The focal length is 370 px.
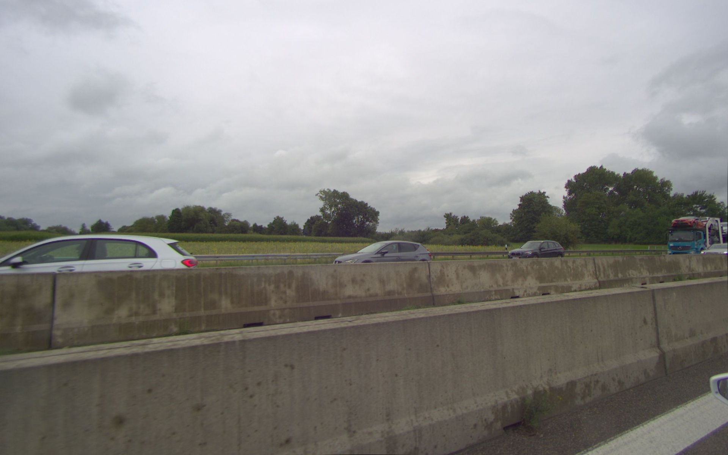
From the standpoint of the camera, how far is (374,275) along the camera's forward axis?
6992 mm

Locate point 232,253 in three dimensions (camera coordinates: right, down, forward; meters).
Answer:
(-2.71, 0.45, 7.52)

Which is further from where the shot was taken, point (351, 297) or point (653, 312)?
point (351, 297)

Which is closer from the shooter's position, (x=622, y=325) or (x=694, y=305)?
(x=622, y=325)

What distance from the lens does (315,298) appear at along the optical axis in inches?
249

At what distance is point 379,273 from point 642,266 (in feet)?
33.0

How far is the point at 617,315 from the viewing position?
379 cm

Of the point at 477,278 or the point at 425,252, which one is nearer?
the point at 477,278

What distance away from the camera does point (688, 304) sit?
4.64 meters

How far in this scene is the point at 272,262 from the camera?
609cm

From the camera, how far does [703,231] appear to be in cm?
3755

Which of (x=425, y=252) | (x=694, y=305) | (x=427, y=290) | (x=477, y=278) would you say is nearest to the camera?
(x=694, y=305)

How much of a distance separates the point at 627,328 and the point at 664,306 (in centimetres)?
84

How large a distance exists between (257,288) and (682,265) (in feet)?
49.5

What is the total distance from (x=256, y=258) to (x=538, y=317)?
5.92 meters

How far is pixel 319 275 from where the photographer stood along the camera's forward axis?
21.1 ft

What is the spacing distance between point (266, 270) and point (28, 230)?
327 feet

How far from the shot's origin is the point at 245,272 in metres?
5.79

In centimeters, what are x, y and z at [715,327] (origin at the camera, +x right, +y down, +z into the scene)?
(464, 124, 498)

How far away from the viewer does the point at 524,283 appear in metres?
9.06

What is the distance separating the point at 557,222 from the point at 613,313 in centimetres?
8197

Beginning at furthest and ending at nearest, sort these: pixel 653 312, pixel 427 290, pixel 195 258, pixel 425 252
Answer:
pixel 425 252
pixel 427 290
pixel 195 258
pixel 653 312

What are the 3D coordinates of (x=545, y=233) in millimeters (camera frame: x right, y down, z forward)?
(37045, 587, 77242)
